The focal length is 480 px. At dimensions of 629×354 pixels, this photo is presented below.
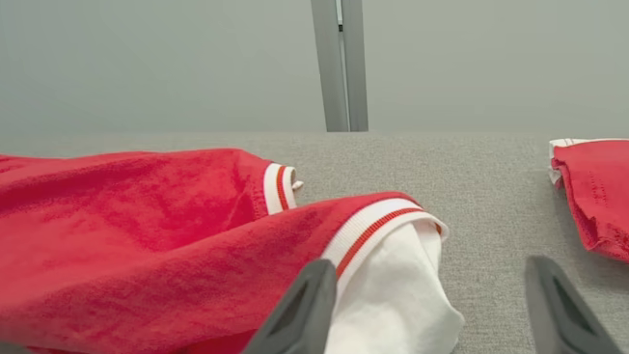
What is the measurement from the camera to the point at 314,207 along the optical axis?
0.20 metres

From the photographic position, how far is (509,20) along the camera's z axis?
71.6cm

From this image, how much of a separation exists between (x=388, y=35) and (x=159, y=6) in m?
0.34

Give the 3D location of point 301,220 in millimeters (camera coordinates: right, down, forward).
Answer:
(-5, 18, 202)

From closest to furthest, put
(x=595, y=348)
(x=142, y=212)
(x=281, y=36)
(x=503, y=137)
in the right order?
(x=595, y=348), (x=142, y=212), (x=503, y=137), (x=281, y=36)

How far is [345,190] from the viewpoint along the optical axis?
37.0 cm

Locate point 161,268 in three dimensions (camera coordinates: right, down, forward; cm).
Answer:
(-6.2, 3.8, 20.9)

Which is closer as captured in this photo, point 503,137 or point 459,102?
point 503,137

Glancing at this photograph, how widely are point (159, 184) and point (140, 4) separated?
0.58 metres

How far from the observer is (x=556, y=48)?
2.354ft

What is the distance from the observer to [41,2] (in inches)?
32.52

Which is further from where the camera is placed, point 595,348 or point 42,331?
point 42,331

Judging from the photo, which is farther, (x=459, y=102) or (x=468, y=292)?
(x=459, y=102)

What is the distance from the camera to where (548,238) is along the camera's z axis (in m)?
0.29

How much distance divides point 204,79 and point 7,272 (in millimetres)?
610

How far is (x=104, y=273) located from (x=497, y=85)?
27.26 inches

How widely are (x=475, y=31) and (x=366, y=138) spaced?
374 millimetres

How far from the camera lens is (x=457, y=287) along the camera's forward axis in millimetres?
260

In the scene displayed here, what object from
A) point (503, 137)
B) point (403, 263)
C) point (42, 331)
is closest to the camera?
point (403, 263)

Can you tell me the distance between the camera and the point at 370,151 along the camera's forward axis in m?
0.44

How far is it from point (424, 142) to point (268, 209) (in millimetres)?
233

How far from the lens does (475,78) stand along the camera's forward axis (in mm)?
763

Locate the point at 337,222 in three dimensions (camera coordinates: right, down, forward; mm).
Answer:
(9, 19, 197)
